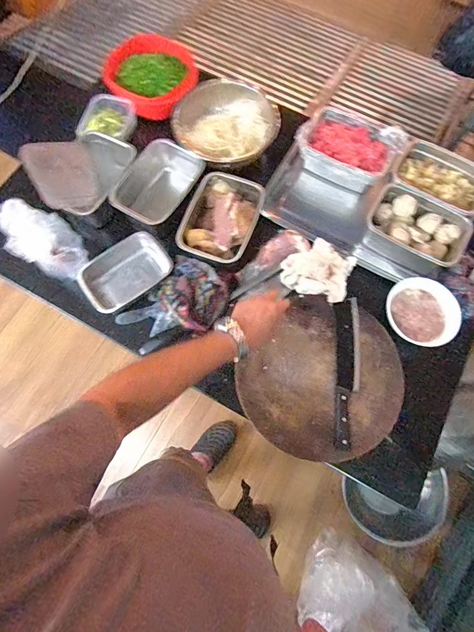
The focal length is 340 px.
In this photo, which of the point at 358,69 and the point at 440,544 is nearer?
the point at 440,544

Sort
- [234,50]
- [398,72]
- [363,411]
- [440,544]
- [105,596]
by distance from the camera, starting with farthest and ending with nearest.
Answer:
1. [234,50]
2. [398,72]
3. [440,544]
4. [363,411]
5. [105,596]

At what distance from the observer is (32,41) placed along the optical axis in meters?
2.11

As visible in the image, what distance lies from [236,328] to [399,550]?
3.615 ft

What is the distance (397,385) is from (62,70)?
2.73 meters

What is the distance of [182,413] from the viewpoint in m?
1.35

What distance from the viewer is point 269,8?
216.8cm

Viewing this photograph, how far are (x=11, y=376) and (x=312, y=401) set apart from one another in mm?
1254

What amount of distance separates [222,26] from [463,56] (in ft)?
5.12

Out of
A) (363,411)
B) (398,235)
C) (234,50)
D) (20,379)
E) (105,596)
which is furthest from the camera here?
(234,50)

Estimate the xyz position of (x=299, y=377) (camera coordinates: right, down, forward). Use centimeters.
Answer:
(12.6, 12.4, 68.1)

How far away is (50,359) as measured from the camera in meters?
1.41

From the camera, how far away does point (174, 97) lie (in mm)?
842

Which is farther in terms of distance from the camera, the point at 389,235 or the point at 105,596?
the point at 389,235

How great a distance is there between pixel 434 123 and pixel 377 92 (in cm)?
38.4

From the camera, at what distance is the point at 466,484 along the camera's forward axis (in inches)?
43.66

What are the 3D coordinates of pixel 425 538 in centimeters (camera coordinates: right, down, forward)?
(62.1, 73.2, 111.6)

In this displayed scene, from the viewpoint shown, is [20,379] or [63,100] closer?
[20,379]

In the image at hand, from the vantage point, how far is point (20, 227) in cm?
61.8

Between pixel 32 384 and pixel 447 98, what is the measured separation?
2.48 m

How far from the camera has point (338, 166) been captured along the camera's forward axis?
0.78 metres

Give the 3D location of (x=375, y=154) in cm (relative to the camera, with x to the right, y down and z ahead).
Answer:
(32.5, -37.8, 77.9)

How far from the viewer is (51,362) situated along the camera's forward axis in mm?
1406
